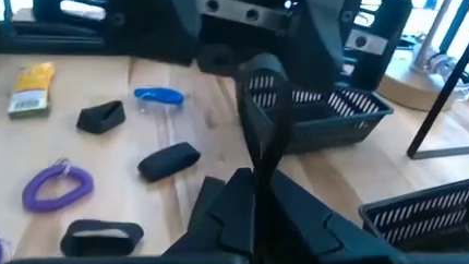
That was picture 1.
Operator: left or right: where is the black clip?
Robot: left
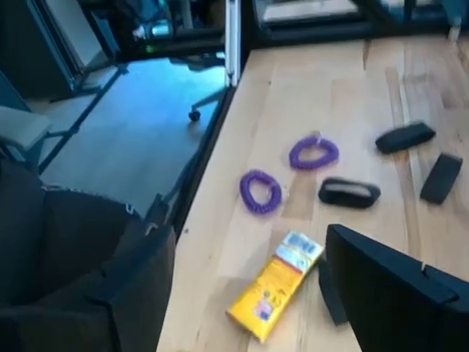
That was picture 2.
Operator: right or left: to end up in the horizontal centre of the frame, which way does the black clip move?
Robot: left
